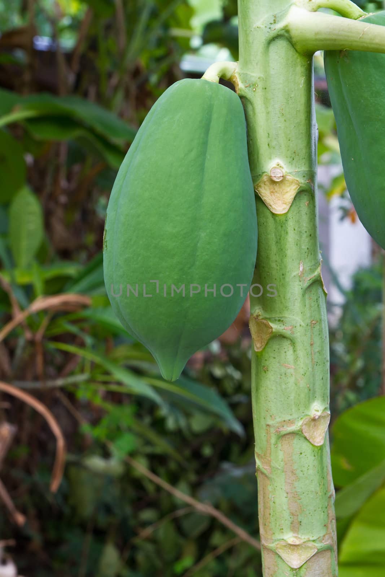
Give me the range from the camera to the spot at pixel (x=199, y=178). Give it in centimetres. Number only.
60.6
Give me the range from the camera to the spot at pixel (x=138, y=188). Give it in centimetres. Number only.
60.6
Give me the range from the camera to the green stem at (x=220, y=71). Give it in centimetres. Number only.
63.2
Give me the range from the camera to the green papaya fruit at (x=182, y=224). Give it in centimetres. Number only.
60.2
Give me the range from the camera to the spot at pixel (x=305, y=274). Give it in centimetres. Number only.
62.6
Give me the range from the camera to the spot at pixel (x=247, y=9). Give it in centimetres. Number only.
62.4
